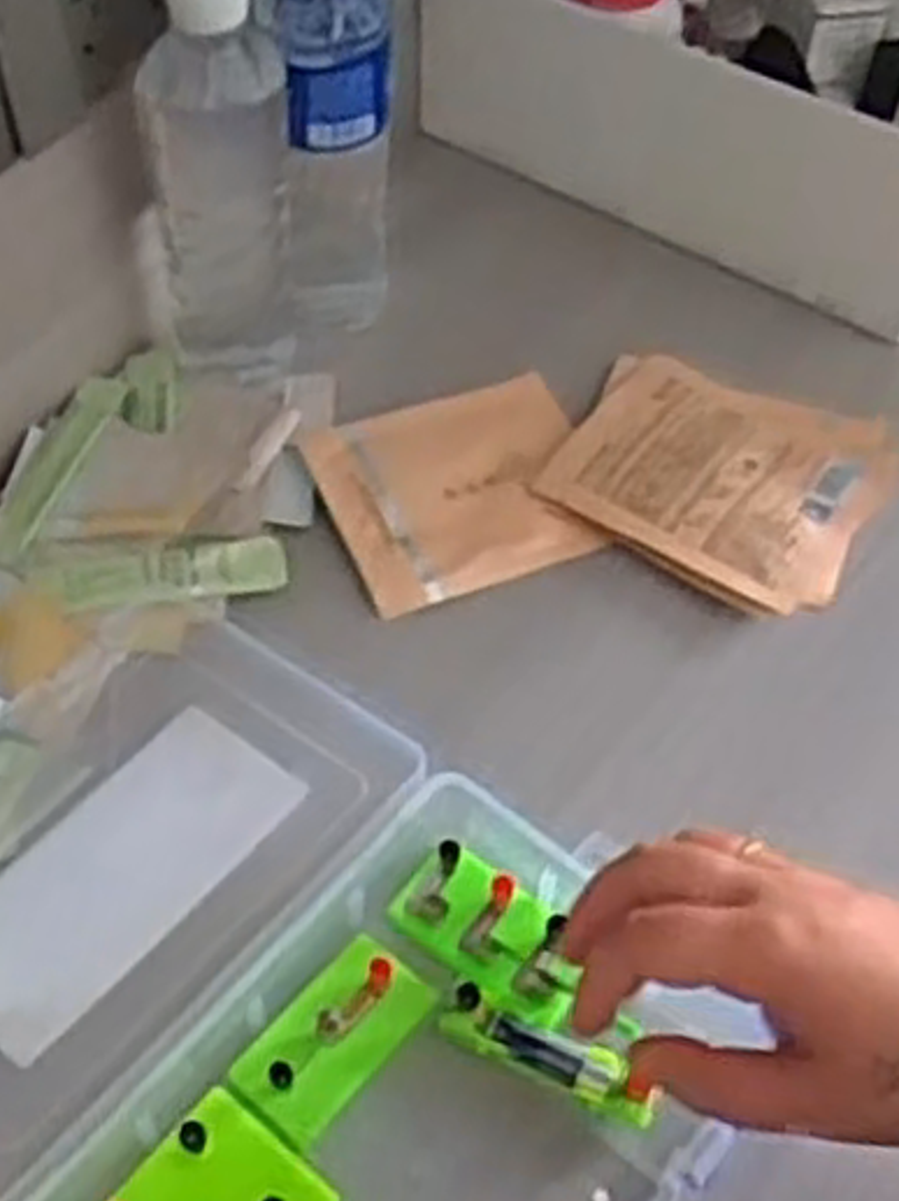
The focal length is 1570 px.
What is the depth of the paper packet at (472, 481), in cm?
72.1
